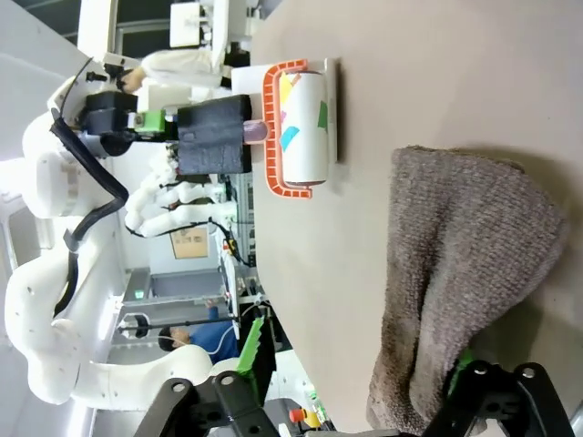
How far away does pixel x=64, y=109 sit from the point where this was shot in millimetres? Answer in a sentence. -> Pixel x=64, y=109 has a depth from the camera of 324 mm.
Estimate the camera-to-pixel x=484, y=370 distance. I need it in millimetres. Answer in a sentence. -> Looking through the camera, pixel x=484, y=370 is about 89 mm away.
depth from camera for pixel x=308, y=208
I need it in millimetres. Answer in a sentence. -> Pixel x=308, y=208 appears at a camera distance of 424 mm.
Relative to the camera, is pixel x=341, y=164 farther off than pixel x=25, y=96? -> nope
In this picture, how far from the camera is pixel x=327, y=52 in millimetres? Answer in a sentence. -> Pixel x=327, y=52 appears at a camera distance of 314 mm.
